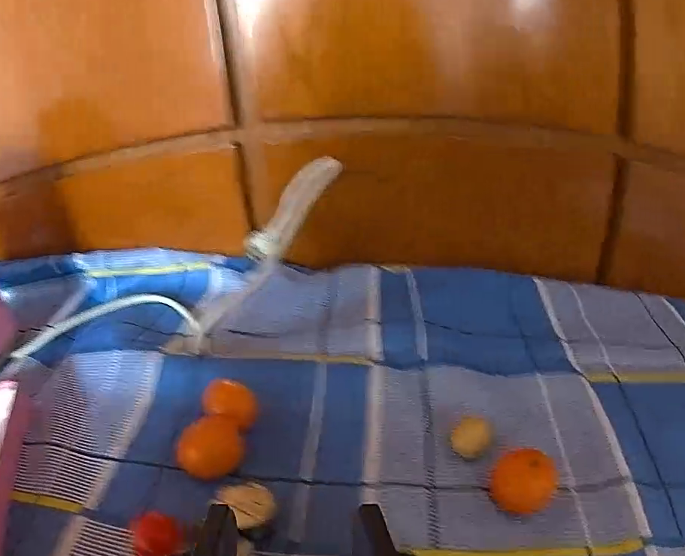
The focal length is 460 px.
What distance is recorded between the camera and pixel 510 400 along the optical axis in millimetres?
313

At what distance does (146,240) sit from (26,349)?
18.1cm

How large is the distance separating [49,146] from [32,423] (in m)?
0.324

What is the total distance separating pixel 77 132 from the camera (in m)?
0.438

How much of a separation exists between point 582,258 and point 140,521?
493 millimetres

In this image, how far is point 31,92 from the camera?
41.3cm

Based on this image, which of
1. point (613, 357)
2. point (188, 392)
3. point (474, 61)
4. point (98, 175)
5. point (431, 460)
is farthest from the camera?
point (98, 175)

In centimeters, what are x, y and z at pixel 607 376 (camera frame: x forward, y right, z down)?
(33.2, 22.2, 6.7)

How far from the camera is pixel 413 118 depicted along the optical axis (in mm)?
429

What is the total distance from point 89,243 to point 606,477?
1.846 feet

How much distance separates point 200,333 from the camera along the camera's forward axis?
39.4 cm

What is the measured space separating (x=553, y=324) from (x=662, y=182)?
0.231 metres

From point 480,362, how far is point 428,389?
5.4 cm

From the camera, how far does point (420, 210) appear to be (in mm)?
468

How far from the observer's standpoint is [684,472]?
241mm

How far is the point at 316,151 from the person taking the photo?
1.477ft

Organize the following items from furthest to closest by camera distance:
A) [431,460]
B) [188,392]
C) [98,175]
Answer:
[98,175]
[188,392]
[431,460]

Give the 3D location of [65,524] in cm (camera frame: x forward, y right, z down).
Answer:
(21.3, -16.9, 14.2)

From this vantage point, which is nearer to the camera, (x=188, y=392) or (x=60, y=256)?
(x=188, y=392)

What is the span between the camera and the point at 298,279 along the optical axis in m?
0.457

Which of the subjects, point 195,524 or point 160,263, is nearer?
point 195,524

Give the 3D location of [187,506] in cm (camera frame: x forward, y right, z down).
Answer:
(23.6, -9.1, 13.2)

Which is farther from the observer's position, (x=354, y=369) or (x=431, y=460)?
(x=354, y=369)
